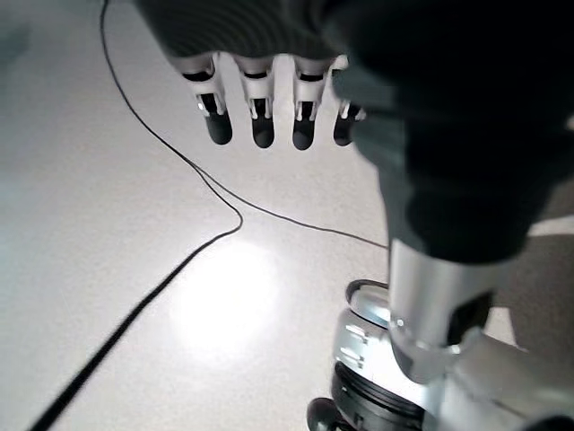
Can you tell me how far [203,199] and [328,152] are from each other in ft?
1.05

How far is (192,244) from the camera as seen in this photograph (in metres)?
0.65

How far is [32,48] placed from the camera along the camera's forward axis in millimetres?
890

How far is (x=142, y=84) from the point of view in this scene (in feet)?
2.59

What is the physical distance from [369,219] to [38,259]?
0.82 meters

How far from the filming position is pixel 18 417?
2.038ft

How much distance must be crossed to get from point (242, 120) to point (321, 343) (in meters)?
0.56

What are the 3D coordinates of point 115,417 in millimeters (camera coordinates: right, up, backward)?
(-355, -388, -590)

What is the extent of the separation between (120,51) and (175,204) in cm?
54.0

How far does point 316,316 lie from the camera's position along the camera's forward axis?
1.847 feet

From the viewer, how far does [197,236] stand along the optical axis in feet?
2.12

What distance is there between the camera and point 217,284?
61.5 centimetres

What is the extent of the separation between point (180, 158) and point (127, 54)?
1.339 ft

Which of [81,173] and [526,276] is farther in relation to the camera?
[81,173]

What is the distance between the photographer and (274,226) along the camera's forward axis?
0.63 m

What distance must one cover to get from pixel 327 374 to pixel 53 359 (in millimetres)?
622

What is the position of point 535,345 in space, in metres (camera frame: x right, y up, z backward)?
(0.433, -0.189, -0.476)

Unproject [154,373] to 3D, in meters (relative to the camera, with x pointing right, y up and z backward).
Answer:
(-0.274, -0.297, -0.595)

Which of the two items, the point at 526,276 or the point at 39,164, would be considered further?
the point at 39,164

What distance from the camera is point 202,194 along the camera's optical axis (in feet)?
2.21
